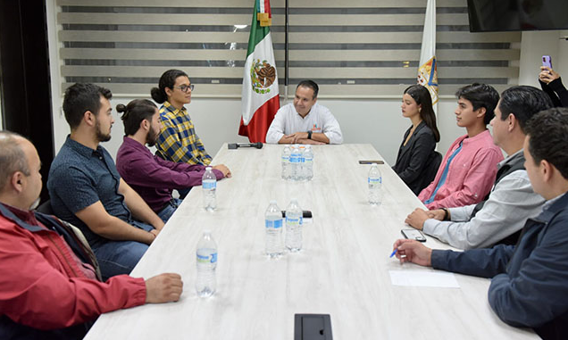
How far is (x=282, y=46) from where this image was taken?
5.76 m

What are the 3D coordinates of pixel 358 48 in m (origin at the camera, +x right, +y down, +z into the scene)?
(0.77, -1.25, 5.72)

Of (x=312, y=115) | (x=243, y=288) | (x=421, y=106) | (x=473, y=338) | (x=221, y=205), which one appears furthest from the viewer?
(x=312, y=115)

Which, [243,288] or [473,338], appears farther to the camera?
[243,288]

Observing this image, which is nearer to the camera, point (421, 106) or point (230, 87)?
point (421, 106)

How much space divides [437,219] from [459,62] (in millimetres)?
3707

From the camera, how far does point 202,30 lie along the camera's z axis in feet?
18.6

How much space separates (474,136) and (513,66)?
119 inches

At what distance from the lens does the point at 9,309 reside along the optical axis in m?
1.43

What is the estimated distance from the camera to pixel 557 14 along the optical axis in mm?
4347

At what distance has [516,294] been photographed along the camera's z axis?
139 centimetres

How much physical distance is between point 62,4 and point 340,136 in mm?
3164

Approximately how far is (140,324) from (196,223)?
3.03ft

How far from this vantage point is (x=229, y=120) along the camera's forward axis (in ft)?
19.2

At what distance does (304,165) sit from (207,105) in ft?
9.12

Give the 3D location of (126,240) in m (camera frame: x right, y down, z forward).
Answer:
(-0.74, 0.33, 2.59)

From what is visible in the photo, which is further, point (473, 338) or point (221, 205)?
point (221, 205)

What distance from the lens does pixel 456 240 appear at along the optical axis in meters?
2.05

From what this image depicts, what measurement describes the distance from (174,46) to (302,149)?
2913 millimetres

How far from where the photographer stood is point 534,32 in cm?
536

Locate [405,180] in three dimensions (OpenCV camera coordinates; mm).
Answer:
(845, 74, 3844)

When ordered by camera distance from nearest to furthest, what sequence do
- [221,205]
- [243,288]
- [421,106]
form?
1. [243,288]
2. [221,205]
3. [421,106]

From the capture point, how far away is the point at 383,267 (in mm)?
1827
